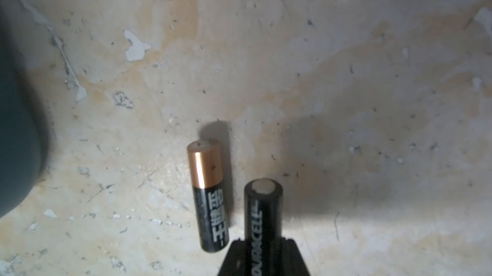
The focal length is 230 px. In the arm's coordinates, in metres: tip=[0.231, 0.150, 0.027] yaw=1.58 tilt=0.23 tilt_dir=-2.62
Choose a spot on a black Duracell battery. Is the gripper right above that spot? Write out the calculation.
Black Duracell battery: at (262, 223)
Where the gripper would land: (253, 254)
Error right in the image ≈ 0.004 m
Error up in the image ≈ 0.024 m
Image right, in the arm's axes = (cos(yaw), sin(yaw)) = (cos(1.58), sin(1.58)) = (-0.009, 1.000)
Image up, in the arm's axes = (-sin(yaw), cos(yaw)) = (-1.000, -0.009)
Move = error right · image right + error up · image up = 0.004 · (-0.009, 1.000) + 0.024 · (-1.000, -0.009) = (-0.024, 0.004) m
Goal = tip + move = (0.231, 0.150) + (-0.024, 0.004) = (0.207, 0.154) m
Distance to move = √((-0.024)² + 0.004²) = 0.024 m
Lined up (within 0.02 m)? 0.024 ≥ 0.02, so no
